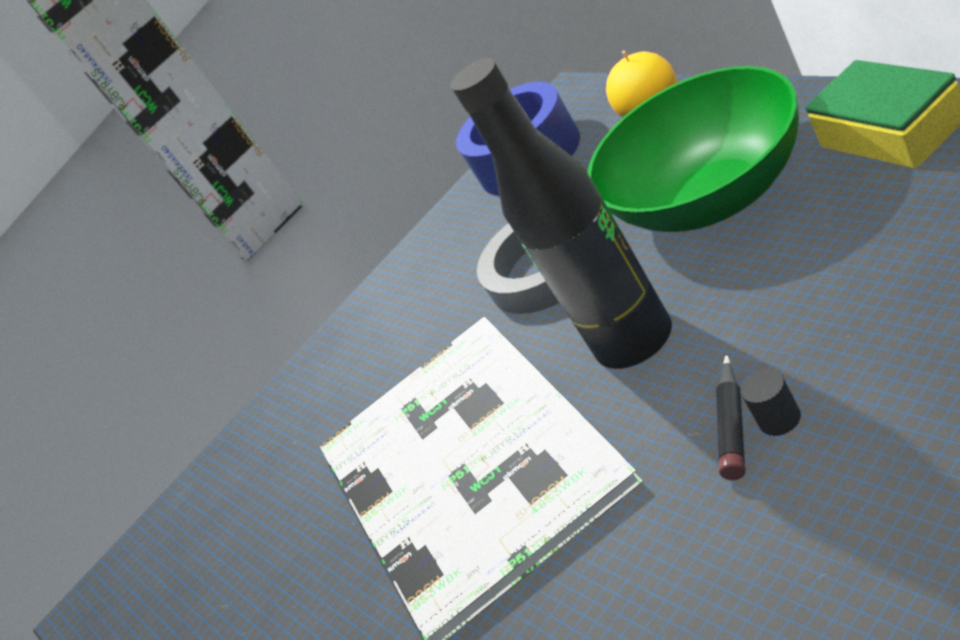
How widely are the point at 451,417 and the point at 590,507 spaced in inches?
6.41

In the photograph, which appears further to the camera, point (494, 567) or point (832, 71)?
point (832, 71)

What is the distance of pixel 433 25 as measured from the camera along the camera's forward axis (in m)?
3.596

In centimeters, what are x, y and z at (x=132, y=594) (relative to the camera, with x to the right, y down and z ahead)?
(-27.1, 21.4, 87.2)

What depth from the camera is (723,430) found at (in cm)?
66.2

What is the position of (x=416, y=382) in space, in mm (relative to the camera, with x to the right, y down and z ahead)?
(-49, 48, 861)

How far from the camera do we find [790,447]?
0.647 m

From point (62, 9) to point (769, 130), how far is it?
2215mm

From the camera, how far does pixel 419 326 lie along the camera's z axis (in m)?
0.937

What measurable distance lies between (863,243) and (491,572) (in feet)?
1.066

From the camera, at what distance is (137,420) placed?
8.888ft

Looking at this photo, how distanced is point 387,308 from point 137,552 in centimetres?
29.0

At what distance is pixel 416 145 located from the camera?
118.86 inches

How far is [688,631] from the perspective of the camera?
59.3cm

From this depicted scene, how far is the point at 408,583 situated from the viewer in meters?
0.709

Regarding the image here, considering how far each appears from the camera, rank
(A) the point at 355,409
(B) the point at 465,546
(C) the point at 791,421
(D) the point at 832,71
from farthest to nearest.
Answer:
(D) the point at 832,71 → (A) the point at 355,409 → (B) the point at 465,546 → (C) the point at 791,421

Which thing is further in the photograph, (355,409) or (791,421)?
(355,409)
